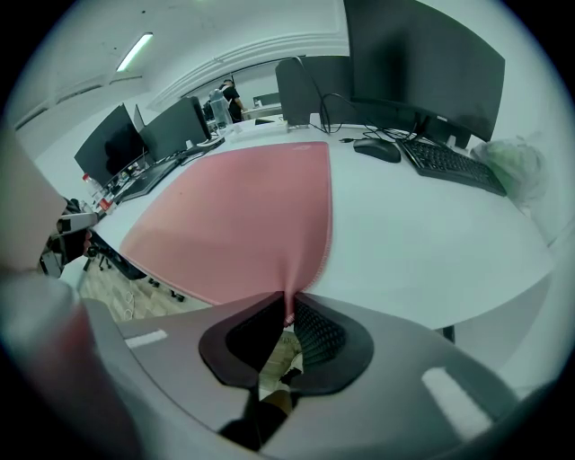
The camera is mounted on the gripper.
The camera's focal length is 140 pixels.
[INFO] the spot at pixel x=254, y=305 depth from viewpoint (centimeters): 8.2
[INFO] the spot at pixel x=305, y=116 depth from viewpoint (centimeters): 40.1
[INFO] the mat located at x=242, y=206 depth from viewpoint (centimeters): 18.1
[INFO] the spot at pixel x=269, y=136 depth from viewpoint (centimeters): 43.2
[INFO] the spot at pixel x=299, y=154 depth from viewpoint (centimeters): 28.1
